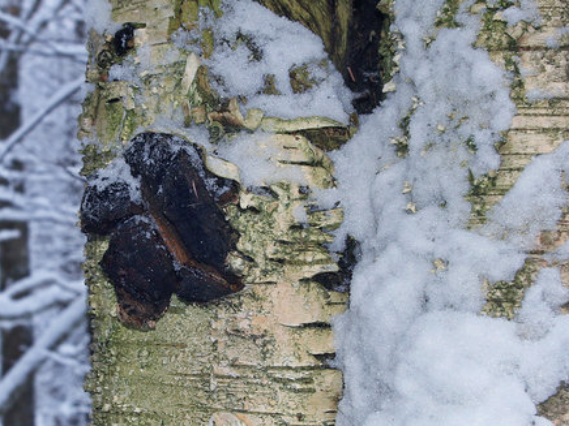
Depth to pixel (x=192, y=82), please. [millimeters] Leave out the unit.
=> 710
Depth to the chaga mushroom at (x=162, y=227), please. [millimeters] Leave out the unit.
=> 671
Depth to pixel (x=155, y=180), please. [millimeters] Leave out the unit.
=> 673
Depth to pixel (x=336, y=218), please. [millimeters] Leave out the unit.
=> 707
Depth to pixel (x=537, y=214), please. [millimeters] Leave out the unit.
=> 613
